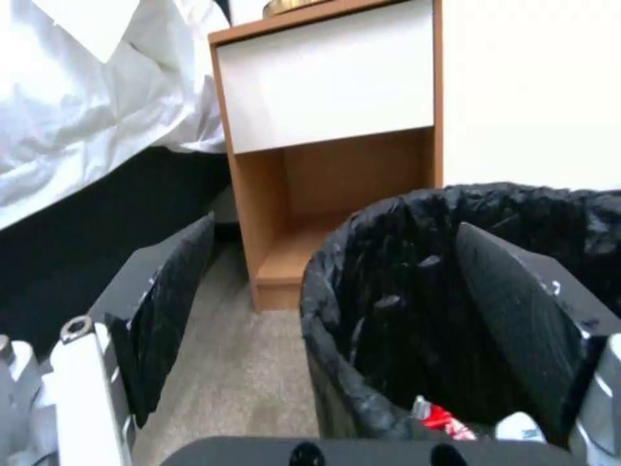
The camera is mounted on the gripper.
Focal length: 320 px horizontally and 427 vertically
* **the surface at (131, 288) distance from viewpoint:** 9 cm
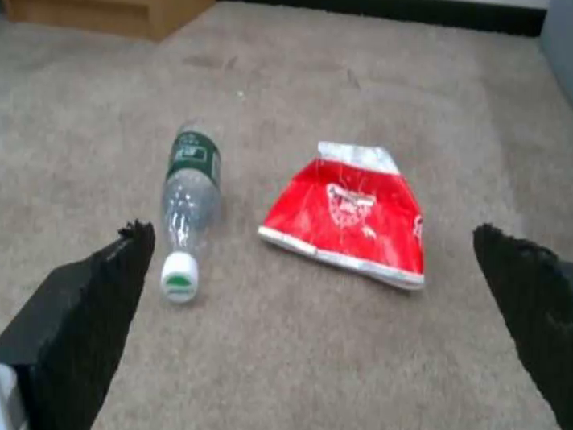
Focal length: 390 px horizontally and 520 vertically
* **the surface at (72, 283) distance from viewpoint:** 9 cm
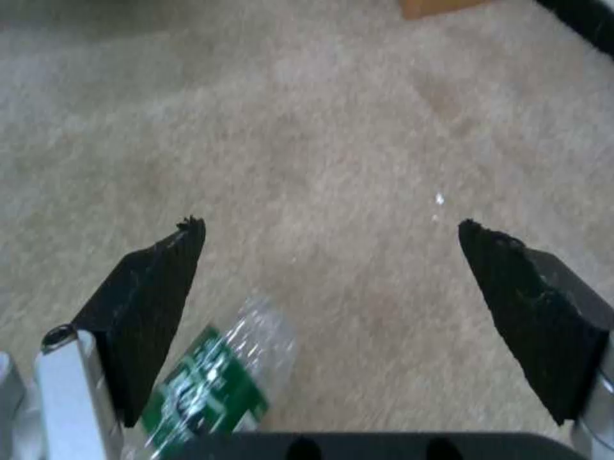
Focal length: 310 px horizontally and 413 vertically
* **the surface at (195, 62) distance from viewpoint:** 39 cm
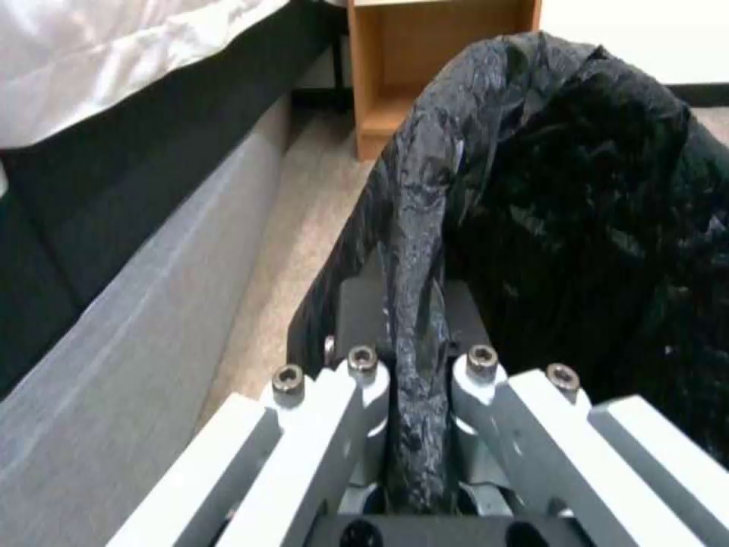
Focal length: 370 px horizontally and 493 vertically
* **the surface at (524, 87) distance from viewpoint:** 14 cm
